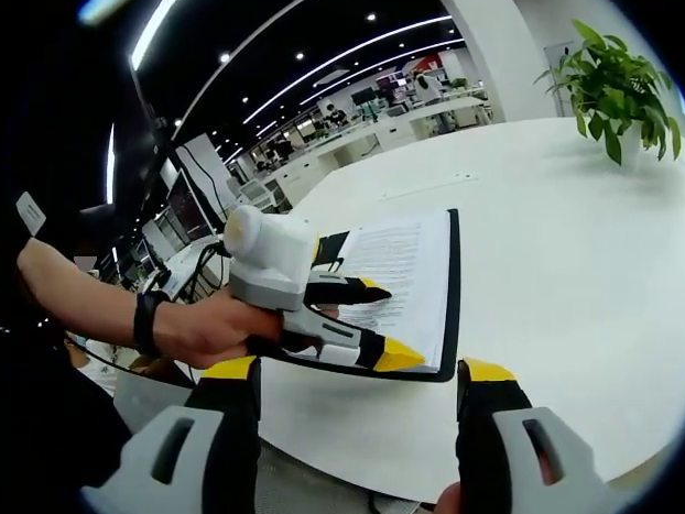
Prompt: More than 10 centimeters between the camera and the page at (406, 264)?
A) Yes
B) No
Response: A

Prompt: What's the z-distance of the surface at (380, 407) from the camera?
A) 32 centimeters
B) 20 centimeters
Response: B

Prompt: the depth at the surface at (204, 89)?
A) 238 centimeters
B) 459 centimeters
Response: A

